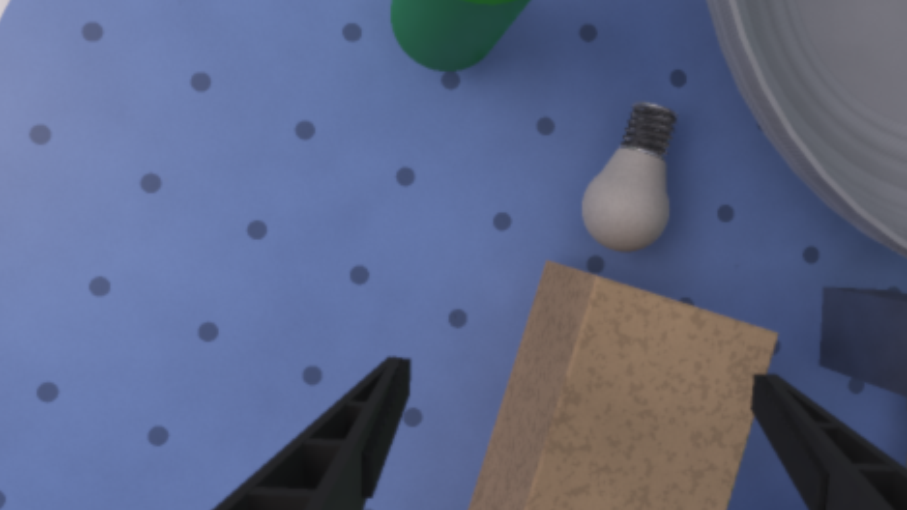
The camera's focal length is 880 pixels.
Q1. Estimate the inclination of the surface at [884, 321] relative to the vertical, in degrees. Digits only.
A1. 0

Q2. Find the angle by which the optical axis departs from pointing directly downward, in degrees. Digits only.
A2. 6

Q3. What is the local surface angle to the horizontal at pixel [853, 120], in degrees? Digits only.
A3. 27

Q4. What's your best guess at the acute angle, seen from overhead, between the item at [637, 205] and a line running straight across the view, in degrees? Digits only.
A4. 72

